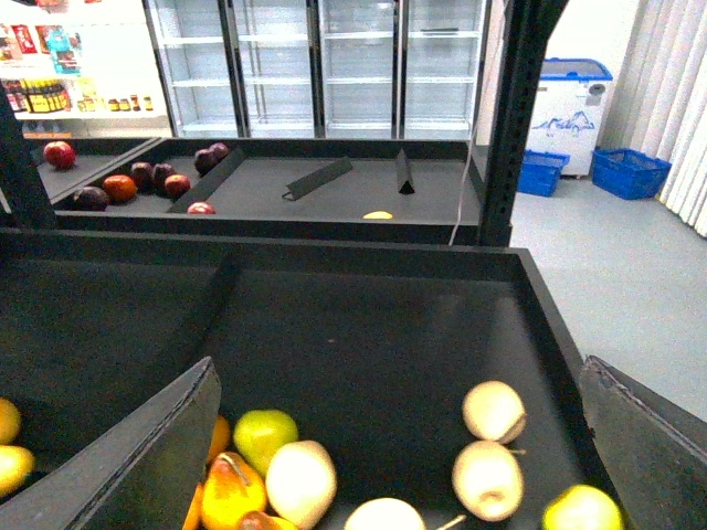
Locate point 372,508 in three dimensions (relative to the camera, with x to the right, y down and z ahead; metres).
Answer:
(0.018, 0.232, 0.426)

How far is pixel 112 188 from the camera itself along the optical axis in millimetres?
1294

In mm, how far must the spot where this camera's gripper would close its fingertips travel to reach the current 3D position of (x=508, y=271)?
835

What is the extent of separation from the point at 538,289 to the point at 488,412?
1.014 ft

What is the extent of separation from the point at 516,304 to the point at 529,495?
399mm

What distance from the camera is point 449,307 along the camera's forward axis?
2.697 ft

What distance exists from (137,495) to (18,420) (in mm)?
694

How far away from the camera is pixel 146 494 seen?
7.2 centimetres

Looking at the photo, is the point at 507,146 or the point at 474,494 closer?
the point at 474,494

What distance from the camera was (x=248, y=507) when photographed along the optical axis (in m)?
0.448

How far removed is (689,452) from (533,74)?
80.0cm

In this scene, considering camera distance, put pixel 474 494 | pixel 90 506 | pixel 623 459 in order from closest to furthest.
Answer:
pixel 90 506 < pixel 623 459 < pixel 474 494

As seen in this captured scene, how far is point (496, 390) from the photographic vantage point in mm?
573

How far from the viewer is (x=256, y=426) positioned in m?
0.535

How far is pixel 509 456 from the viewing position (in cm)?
49.6

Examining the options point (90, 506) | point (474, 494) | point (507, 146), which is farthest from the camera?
point (507, 146)

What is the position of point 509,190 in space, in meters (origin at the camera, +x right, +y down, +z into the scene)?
(0.308, -0.158, 0.867)

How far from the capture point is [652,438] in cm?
7.8

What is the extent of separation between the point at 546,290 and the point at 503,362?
0.537ft

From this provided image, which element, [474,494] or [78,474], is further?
[474,494]

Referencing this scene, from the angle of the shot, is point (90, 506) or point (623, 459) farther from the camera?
point (623, 459)

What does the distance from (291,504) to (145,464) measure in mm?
432

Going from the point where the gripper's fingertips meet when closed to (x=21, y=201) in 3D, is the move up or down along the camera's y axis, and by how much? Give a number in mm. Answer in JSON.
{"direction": "up", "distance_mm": 181}

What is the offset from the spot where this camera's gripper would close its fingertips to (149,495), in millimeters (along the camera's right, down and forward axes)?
(-42, 15, -27)

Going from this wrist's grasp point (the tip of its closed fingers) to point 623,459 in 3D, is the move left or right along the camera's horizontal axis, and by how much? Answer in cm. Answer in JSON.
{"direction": "right", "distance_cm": 4.5}

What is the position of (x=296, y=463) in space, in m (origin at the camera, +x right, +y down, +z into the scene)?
(-0.062, 0.209, 0.474)

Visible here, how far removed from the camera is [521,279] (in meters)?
0.834
